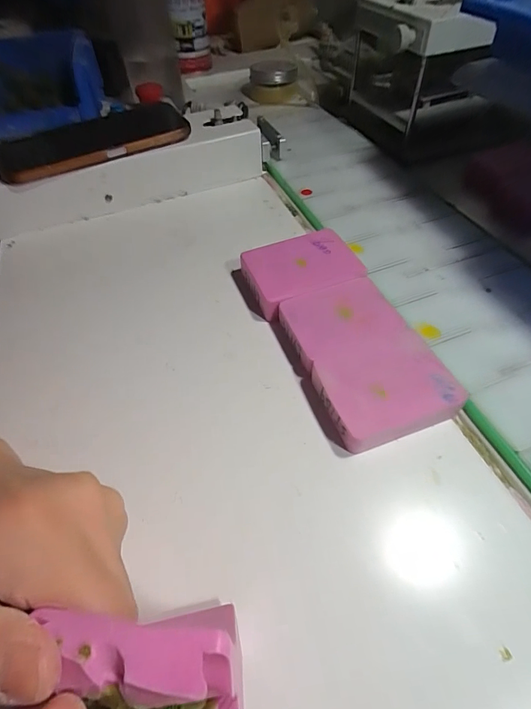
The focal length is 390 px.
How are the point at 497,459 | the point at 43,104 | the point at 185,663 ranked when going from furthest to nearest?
1. the point at 43,104
2. the point at 497,459
3. the point at 185,663

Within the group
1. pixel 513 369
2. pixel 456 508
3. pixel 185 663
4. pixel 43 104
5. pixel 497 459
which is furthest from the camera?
pixel 456 508

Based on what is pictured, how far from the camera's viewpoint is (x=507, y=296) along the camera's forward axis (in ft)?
0.873

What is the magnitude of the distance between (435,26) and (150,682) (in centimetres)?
44.9

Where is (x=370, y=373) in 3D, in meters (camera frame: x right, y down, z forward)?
(0.059, 0.011, 0.221)

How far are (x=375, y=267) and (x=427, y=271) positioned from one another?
3.7 centimetres

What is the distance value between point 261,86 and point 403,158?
259mm

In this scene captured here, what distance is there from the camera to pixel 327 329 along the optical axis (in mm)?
243

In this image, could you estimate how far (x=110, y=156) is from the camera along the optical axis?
32.6cm

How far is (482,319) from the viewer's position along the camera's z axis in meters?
0.254

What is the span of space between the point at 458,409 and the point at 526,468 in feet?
0.137

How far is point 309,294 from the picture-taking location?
0.258 meters

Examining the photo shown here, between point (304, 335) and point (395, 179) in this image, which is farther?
point (395, 179)

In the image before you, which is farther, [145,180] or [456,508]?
[456,508]

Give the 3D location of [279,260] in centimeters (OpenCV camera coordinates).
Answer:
(1.0, -6.8, 28.1)

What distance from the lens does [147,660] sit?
0.095 m

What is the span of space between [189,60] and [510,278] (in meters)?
0.552

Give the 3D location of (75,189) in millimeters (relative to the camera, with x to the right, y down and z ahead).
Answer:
(-163, -141, 336)

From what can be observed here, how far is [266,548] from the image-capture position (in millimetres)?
753

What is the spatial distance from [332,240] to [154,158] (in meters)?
0.180

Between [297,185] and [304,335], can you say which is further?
[297,185]

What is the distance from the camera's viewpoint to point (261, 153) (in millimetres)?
375

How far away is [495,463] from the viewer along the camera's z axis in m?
0.206
